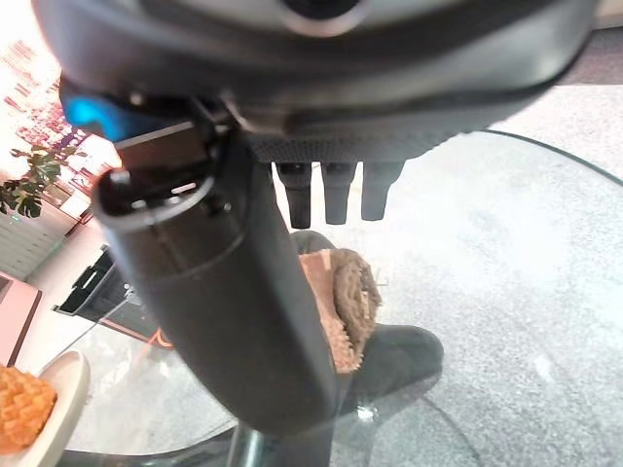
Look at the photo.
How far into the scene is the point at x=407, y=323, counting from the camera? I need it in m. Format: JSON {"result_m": 0.554}
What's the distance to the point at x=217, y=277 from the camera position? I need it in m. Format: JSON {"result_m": 0.060}
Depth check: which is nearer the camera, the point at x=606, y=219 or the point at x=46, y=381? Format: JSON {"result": "point at x=46, y=381"}
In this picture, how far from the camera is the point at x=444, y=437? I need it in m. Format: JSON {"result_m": 0.422}
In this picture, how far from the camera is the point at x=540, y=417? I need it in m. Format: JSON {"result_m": 0.384}
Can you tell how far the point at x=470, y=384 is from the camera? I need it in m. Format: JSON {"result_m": 0.439}
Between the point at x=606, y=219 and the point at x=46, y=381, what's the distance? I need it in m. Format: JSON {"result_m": 0.867}
